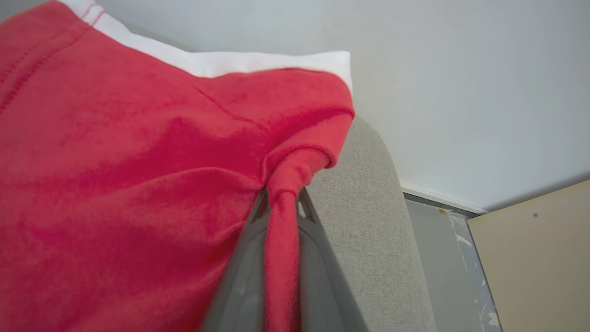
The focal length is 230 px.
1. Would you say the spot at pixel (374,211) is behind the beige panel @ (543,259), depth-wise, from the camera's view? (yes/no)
No.
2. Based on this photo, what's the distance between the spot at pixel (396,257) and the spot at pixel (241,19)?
I get 34.8 cm.
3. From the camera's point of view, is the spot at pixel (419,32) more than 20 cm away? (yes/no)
Yes.
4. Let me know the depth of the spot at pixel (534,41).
Estimated at 33.4 cm.
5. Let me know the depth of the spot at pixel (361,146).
Maybe 28.0 cm.
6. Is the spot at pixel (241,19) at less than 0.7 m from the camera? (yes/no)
Yes.
